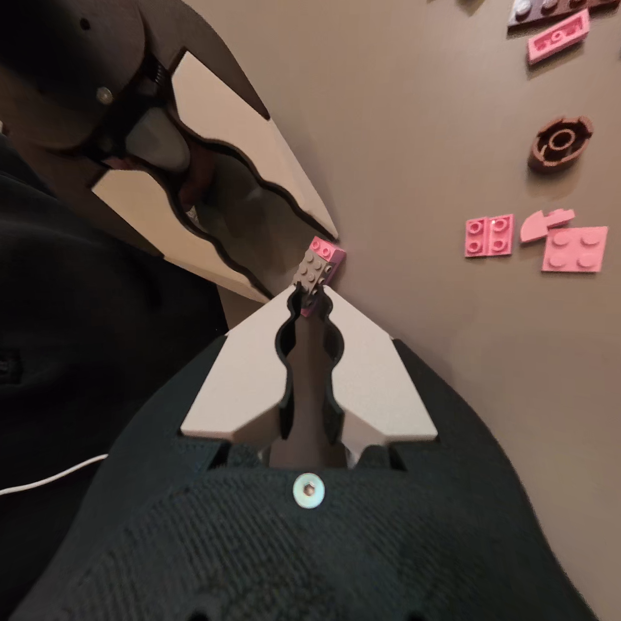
Comparing how far the spot at (517, 69) and the spot at (224, 417) are from the camera, the nearer is the spot at (224, 417).
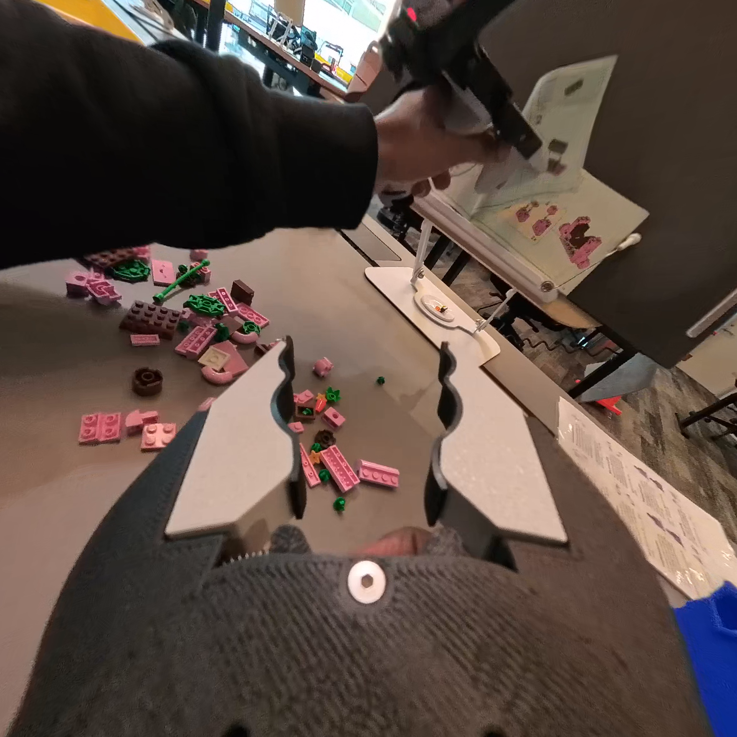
Comparing how far the spot at (404, 376) and the spot at (404, 552) are from the camera, the nearer is the spot at (404, 552).
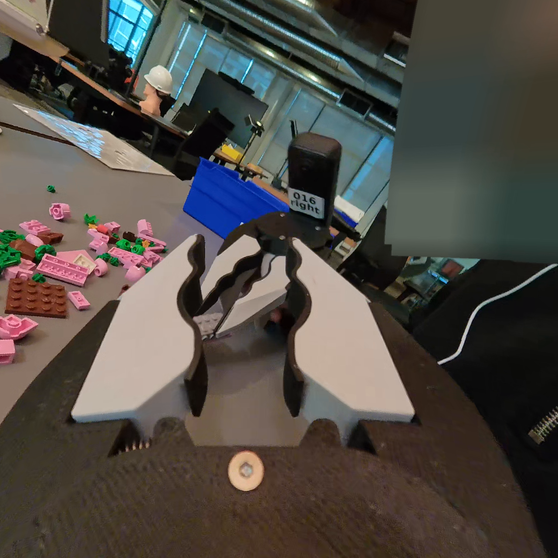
Comparing how far the spot at (227, 284) and the spot at (381, 500) are from the camera, the nearer is the spot at (381, 500).
